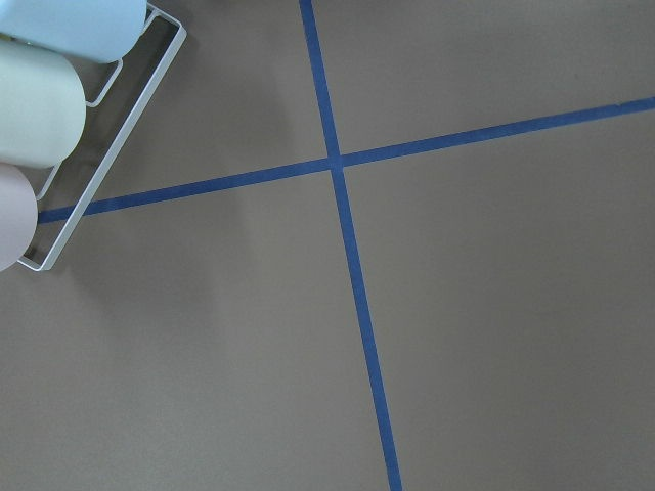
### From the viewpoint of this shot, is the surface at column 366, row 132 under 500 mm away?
yep

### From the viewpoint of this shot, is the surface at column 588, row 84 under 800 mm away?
yep

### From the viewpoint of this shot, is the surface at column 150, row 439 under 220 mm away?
nope

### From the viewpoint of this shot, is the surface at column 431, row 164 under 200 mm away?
nope

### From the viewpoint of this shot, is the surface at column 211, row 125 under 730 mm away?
yep

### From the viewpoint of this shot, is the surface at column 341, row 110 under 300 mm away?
nope

